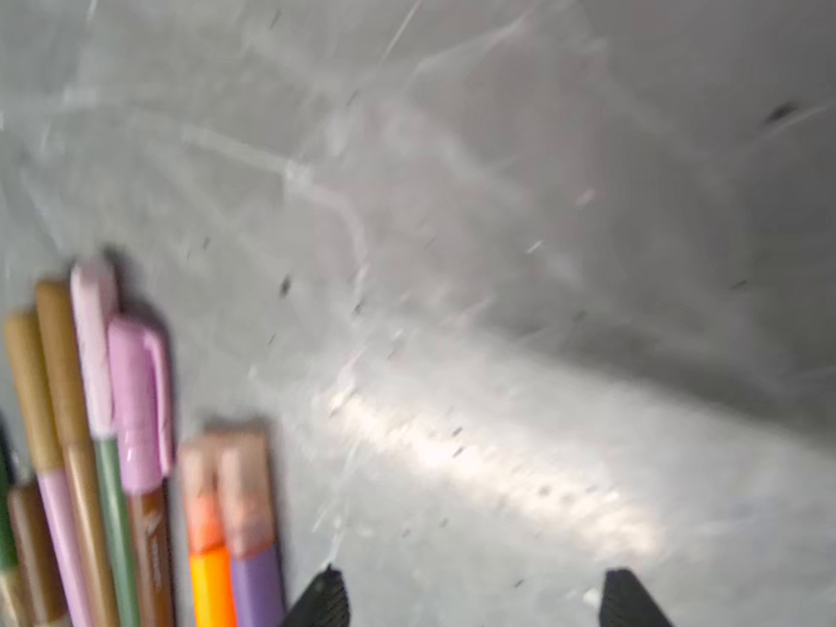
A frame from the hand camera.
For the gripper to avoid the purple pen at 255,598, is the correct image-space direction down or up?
up
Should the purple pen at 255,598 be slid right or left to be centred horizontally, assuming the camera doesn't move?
right
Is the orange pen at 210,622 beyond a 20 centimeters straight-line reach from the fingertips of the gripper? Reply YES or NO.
NO.
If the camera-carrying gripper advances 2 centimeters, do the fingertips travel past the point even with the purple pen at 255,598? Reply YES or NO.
NO.
